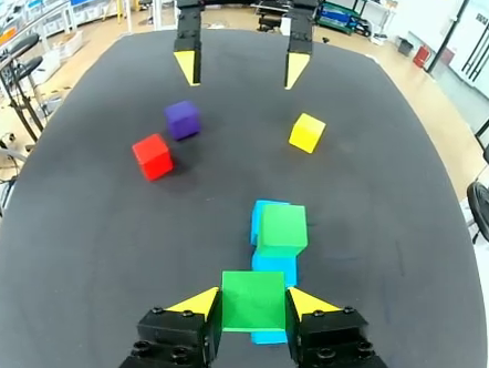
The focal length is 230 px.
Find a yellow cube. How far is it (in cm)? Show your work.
Location: (307, 131)
Edge pixels: (293, 126), (319, 139)
Size in the image = sqrt((319 - 293)^2 + (139 - 126)^2) = 29 px
True size: about 3.3 cm
Depth = focal length * true size / size in the image = 230 * 3.3 / 29 = 26.2 cm
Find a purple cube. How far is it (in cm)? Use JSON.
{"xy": [181, 114], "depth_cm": 23.1}
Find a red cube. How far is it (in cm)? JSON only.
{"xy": [152, 153], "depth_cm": 20.2}
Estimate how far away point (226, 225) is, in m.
0.212
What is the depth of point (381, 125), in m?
0.332
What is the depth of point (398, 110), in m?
0.375
